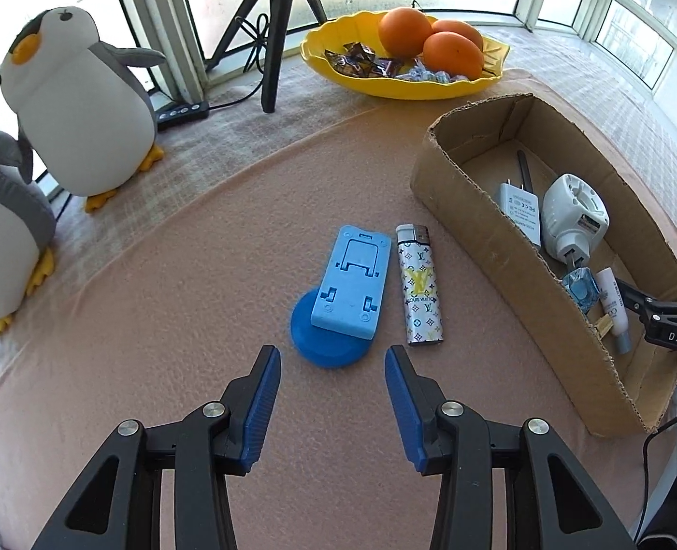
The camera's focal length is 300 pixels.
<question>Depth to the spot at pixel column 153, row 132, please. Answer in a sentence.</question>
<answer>The z-distance from the camera to the spot at pixel column 153, row 132 is 23 centimetres.</answer>
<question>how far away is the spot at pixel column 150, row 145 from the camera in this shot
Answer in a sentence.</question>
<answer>The camera sees the spot at pixel column 150, row 145 at a depth of 23 centimetres.</answer>
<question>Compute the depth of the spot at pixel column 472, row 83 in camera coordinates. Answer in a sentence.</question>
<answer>The depth of the spot at pixel column 472, row 83 is 21 centimetres.</answer>
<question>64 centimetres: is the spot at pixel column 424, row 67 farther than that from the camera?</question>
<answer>no</answer>
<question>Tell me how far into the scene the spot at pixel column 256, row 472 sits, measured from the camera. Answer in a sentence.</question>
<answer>The spot at pixel column 256, row 472 sits 14 centimetres from the camera.</answer>
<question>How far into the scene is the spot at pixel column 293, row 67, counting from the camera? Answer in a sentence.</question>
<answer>The spot at pixel column 293, row 67 lies at roughly 31 centimetres from the camera.</answer>
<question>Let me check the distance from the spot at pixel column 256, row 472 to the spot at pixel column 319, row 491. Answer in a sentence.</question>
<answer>The actual distance between the spot at pixel column 256, row 472 and the spot at pixel column 319, row 491 is close to 4 centimetres.</answer>
